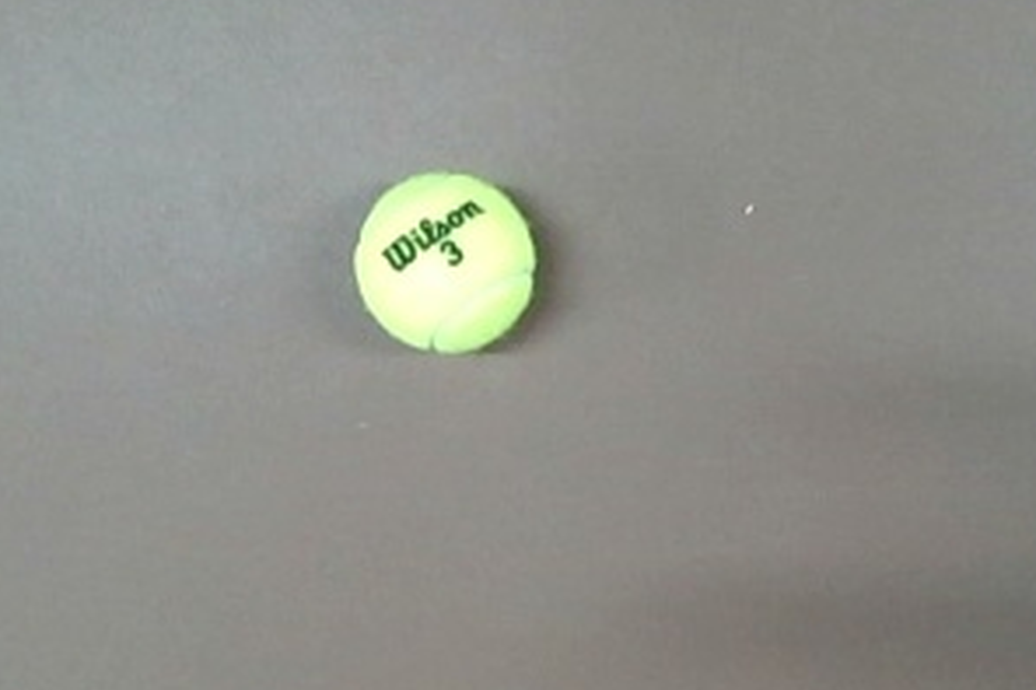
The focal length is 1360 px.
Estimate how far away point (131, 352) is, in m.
0.57
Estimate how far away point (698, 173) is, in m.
0.55
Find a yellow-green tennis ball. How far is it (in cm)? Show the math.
Position in the image: (449, 257)
Endpoints: (355, 264), (533, 264)
Apparent size = 533 - 355 = 178 px
True size: about 6.7 cm
Depth = focal length * true size / apparent size = 1360 * 6.7 / 178 = 51.2 cm
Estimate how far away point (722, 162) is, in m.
0.55
